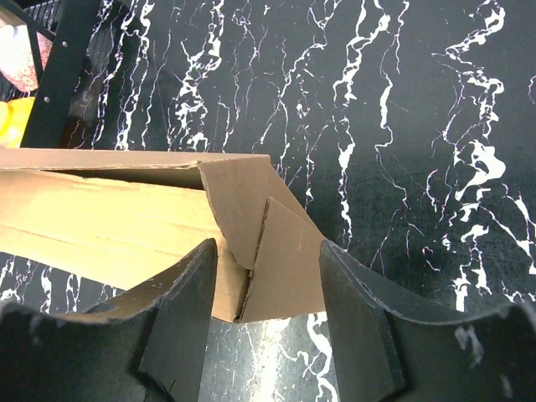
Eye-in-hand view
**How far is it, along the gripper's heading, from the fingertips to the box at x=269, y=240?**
1.1 centimeters.

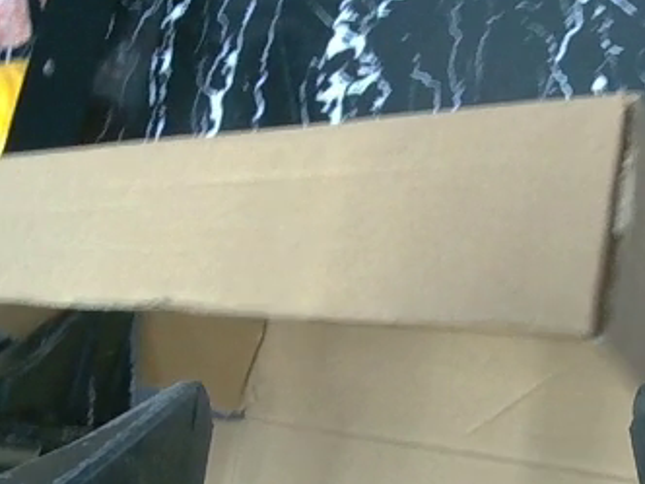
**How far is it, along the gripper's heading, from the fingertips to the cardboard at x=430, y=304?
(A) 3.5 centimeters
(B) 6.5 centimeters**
(A)

